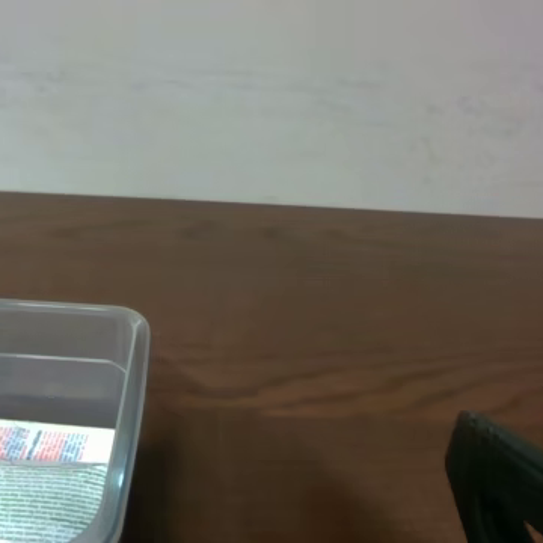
the container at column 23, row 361 L/R of the gripper ... left
gripper advance needed to reach the container ... 164mm
